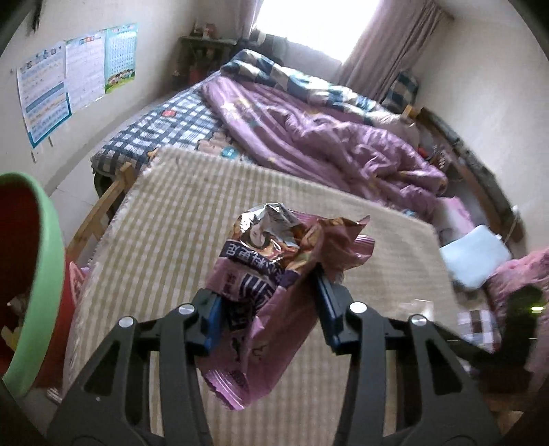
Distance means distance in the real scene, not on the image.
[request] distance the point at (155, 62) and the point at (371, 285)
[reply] ~242.7cm
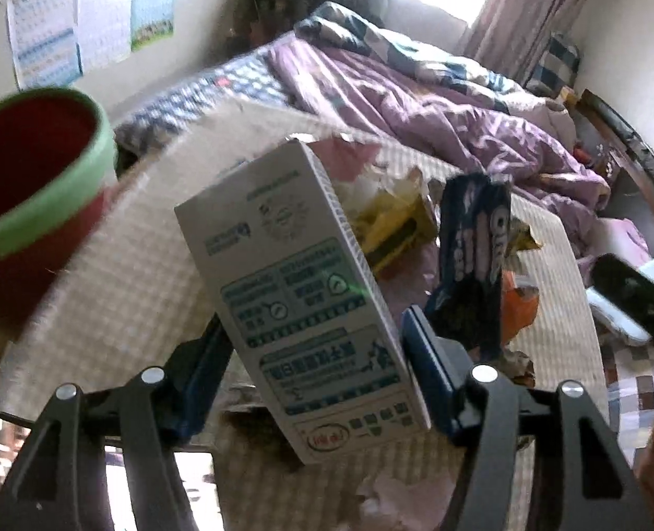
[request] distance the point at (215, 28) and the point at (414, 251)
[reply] ~266.7cm
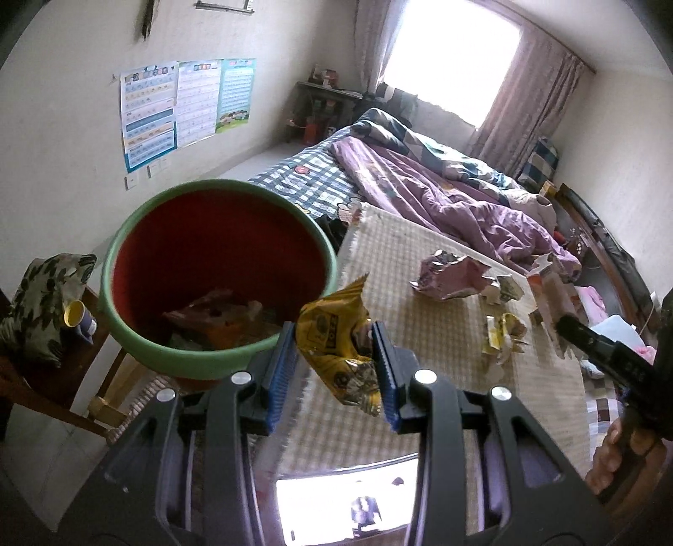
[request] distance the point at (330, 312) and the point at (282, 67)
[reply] ~250.7cm
